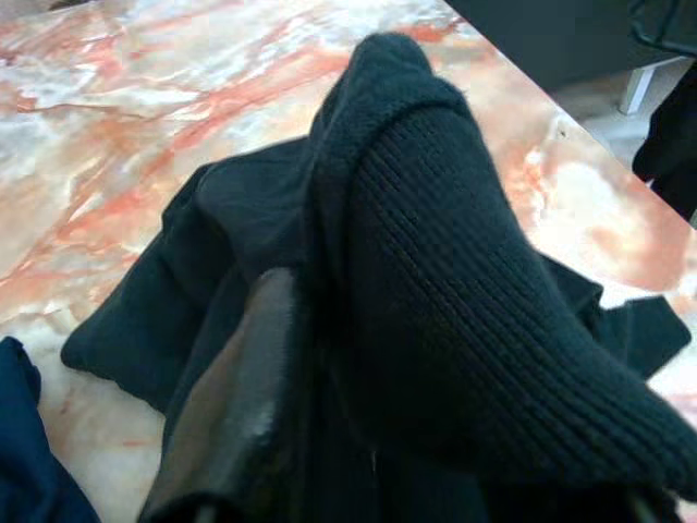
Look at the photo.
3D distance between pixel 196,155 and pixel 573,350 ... 0.310 m
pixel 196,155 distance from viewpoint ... 0.319 m
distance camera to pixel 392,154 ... 0.067 m
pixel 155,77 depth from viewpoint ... 0.417 m
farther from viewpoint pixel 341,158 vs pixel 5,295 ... pixel 5,295
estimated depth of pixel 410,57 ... 0.088 m
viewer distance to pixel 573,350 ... 0.061 m
